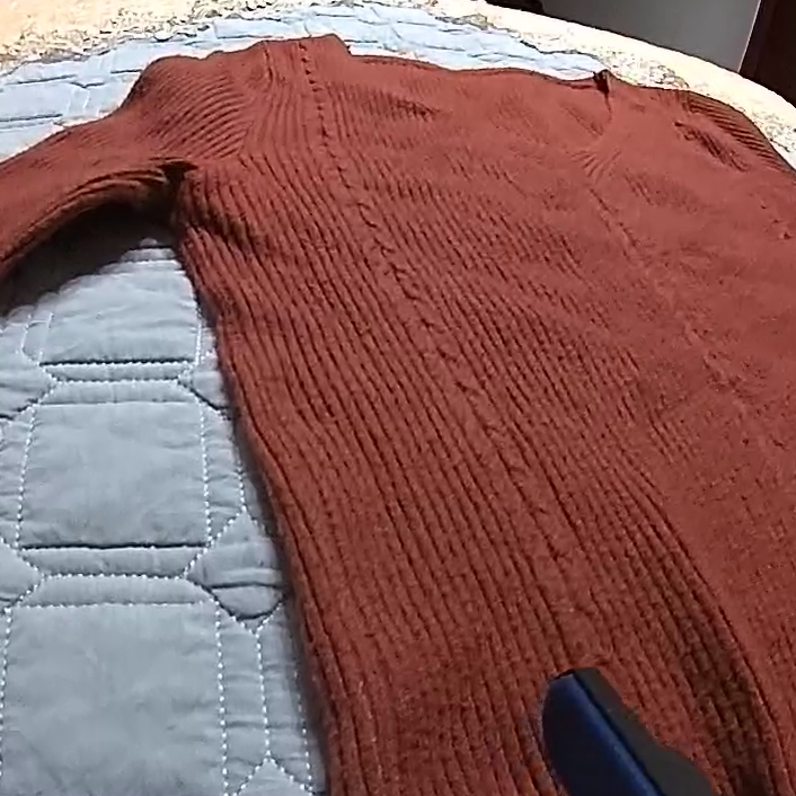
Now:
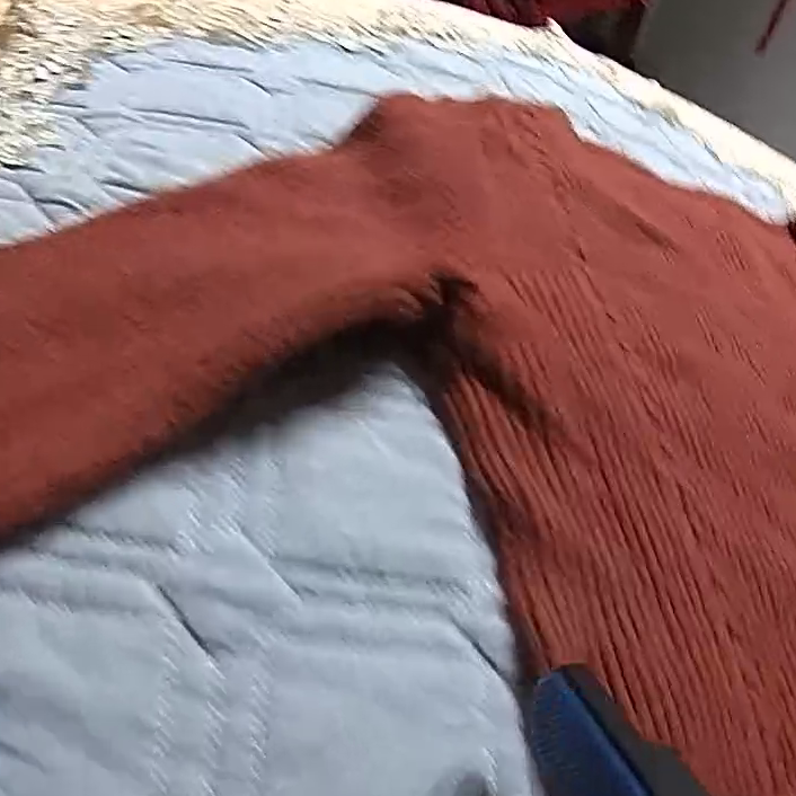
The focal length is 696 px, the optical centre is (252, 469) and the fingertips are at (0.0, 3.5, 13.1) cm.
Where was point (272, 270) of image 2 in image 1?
[44, 193]
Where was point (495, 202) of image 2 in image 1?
[246, 113]
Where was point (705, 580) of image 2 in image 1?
[414, 322]
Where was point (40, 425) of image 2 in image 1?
out of view
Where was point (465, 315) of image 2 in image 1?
[187, 187]
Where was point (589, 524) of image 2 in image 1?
[292, 300]
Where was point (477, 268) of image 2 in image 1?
[210, 157]
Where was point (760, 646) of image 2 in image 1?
[482, 364]
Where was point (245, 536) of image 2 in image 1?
[24, 353]
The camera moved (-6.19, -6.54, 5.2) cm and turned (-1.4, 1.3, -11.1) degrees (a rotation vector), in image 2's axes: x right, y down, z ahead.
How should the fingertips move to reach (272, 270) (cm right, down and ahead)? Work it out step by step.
In image 1: (44, 193)
Lens distortion: too large to triangulate
Depth by eye ≈ 16.6 cm
Right of the camera ≈ 0.5 cm
Down from the camera ≈ -4.9 cm
Offset = (right, down, depth) − fingertips = (0.5, -4.9, 16.6) − (0.0, 3.5, 13.1) = (0.5, -8.4, 3.5) cm
Would the fingertips close on that exact spot? no
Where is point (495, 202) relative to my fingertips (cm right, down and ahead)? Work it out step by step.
In image 1: (246, 113)
Lens distortion: too large to triangulate
Depth by eye ≈ 21.4 cm
Right of the camera ≈ 8.3 cm
Down from the camera ≈ -9.1 cm
Offset = (right, down, depth) − fingertips = (8.3, -9.1, 21.4) − (0.0, 3.5, 13.1) = (8.3, -12.6, 8.3) cm
Would the fingertips close on that exact spot? no
